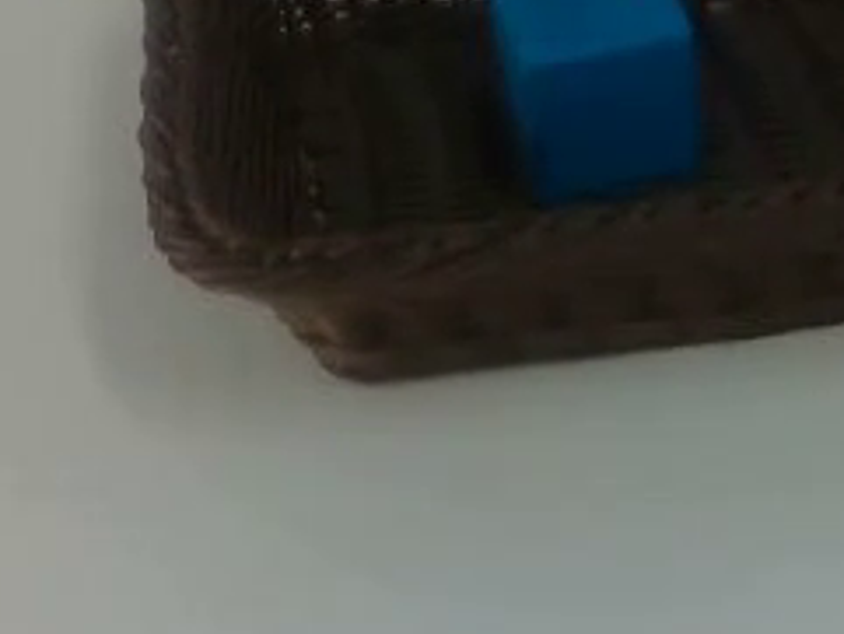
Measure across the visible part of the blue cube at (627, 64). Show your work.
Actual size: about 5.2 cm
Endpoints: (507, 85), (693, 53)
Size in the image = sqrt((693 - 507)^2 + (85 - 53)^2) = 189 px
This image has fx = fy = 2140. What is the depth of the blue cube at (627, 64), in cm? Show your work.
Depth = focal length * actual size / size in the image = 2140 * 5.2 / 189 = 58.9 cm
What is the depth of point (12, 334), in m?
0.62
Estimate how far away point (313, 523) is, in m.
0.56
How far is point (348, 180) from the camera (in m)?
0.63
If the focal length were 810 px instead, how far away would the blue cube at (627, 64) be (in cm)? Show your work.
Depth = focal length * actual size / size in the image = 810 * 5.2 / 189 = 22.3 cm
